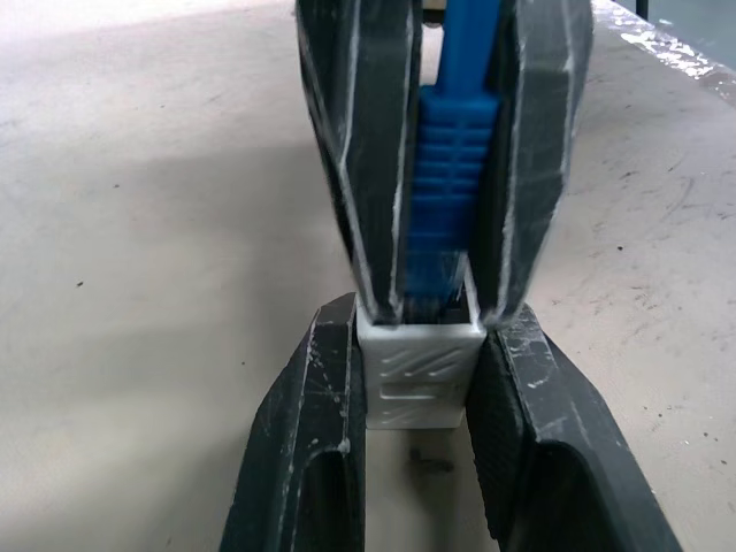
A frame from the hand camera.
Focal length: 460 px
Prompt: If I'm looking through this camera, how far away is the tiny white plastic coupler near (419, 366) in m?
Response: 0.076 m.

Prompt: Which one's further back, point (234, 93) or point (123, 469)?
Response: Point (234, 93).

Prompt: State how much farther from the camera point (132, 146) is than point (28, 234). (in m)
Response: 0.033 m.

Prompt: Which one is deeper in the image, point (368, 522) or point (166, 83)?
Response: Point (166, 83).

Prompt: How far does the camera sit from point (243, 268) in m?
Response: 0.121 m.

Prompt: Q: distance between point (368, 522) and the tiny white plastic coupler near (419, 366) in m?
Response: 0.032 m.

